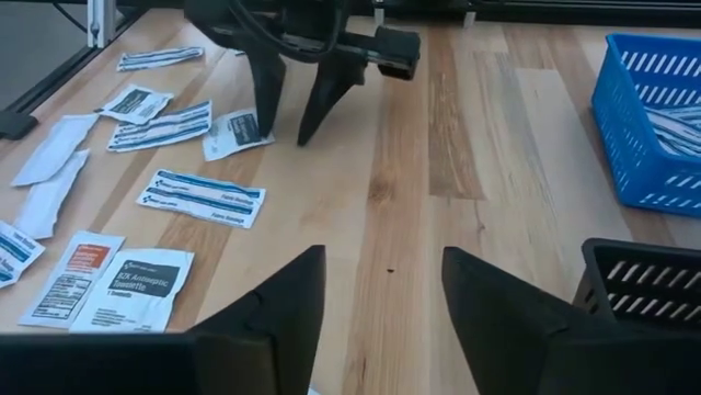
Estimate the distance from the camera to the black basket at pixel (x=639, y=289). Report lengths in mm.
176mm.
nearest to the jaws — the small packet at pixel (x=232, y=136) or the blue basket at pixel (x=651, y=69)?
The small packet.
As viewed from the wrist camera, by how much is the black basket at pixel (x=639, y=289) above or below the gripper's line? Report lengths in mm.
48mm down.
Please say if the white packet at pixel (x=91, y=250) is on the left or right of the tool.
Left.
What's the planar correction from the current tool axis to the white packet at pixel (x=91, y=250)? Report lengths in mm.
181mm to the left; 58mm down.
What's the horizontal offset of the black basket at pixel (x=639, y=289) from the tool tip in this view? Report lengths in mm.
133mm to the right.
